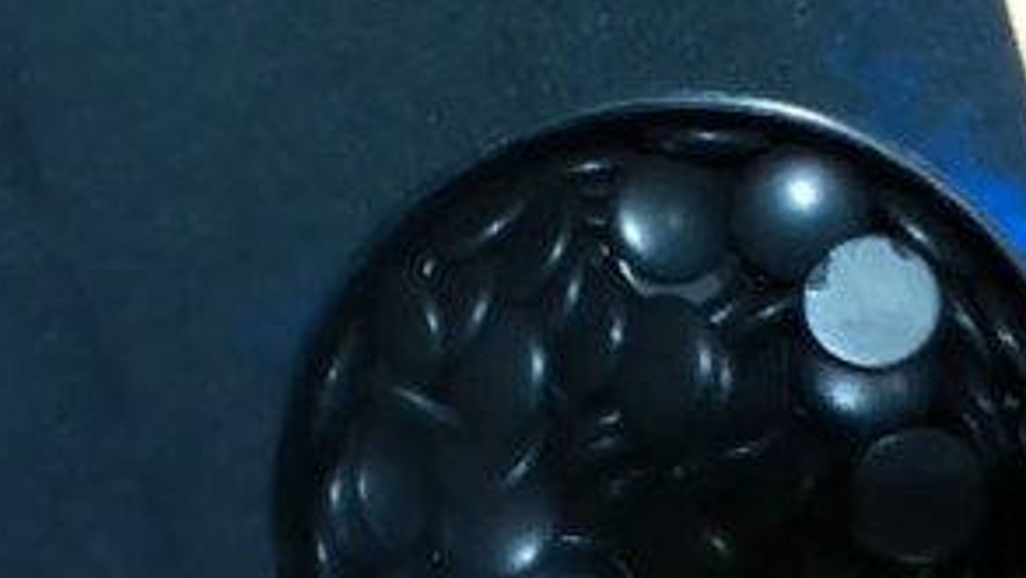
width of the small glossy black stone at pixel [670, 197] (centimeters)? 1.8
What distance separates the small glossy black stone at pixel [670, 197] from the camera (centimeters)? 24.7
Q: distance between the small glossy black stone at pixel [670, 197] and the round black bowl at pixel [600, 534] (centimeters)? 5.5
